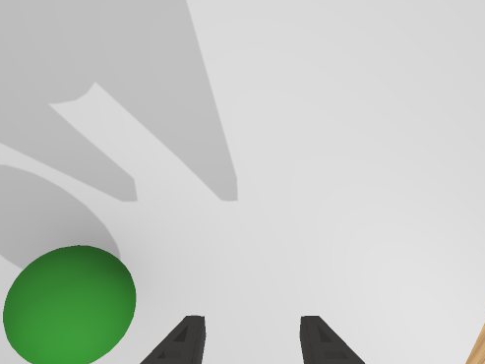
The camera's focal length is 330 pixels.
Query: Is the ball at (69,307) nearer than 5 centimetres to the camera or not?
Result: Nope.
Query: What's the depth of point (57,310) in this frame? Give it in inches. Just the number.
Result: 4.0
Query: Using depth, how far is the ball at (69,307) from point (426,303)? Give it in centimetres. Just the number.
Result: 14.3
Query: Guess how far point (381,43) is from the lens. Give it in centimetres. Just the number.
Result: 10.9
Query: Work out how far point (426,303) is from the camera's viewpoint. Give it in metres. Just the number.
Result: 0.146
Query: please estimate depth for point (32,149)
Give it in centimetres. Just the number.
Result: 12.5
